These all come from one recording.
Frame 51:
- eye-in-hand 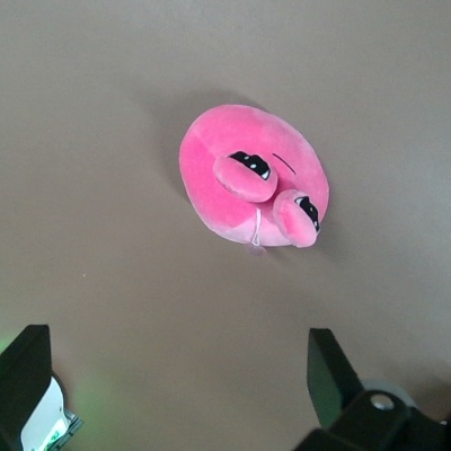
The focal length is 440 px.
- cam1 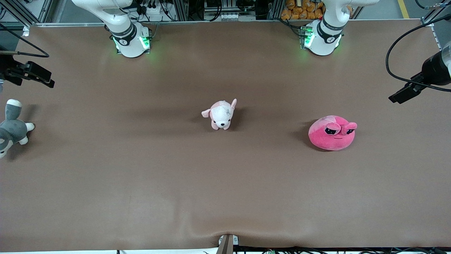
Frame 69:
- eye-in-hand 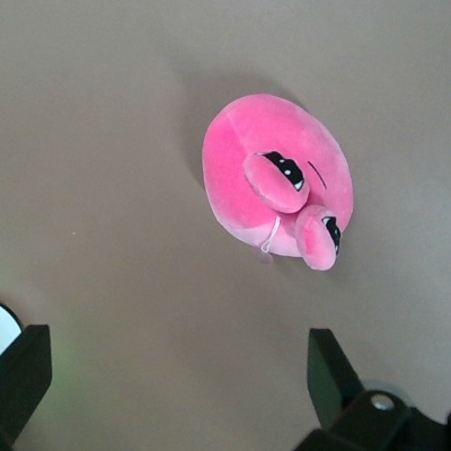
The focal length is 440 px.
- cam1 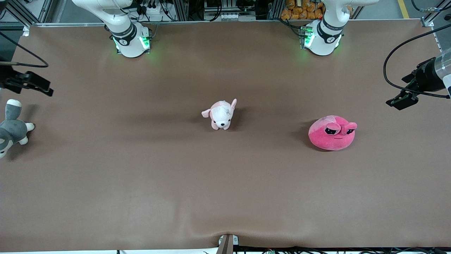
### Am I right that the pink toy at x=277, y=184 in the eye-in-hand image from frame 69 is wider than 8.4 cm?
yes

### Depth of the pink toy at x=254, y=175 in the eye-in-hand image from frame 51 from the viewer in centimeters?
roughly 40.5 cm

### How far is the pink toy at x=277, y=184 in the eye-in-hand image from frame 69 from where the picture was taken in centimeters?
roughly 36.4 cm

